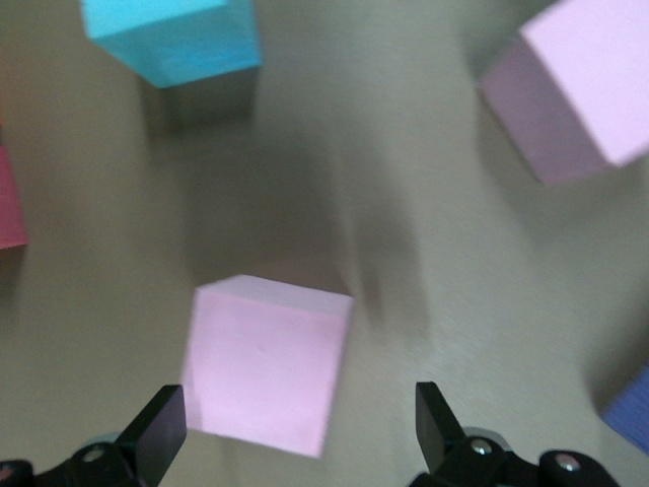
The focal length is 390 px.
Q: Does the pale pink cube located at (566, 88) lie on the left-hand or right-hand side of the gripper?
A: right
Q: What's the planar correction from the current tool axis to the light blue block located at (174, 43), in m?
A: left by 0.059, up by 0.151
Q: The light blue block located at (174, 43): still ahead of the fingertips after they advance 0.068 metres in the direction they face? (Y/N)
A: N
